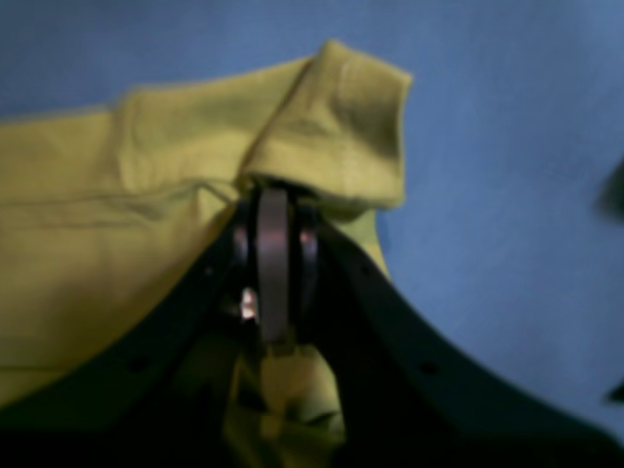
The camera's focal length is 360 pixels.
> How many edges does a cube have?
Twelve edges.
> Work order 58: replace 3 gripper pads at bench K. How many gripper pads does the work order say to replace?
The work order says to replace 3 gripper pads.
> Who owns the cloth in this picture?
The photo can't show who owns the cloth.
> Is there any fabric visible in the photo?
Yes, there is.
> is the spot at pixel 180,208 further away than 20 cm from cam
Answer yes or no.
no
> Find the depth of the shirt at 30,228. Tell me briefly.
About 13.6 cm.
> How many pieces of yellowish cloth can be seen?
Just one.
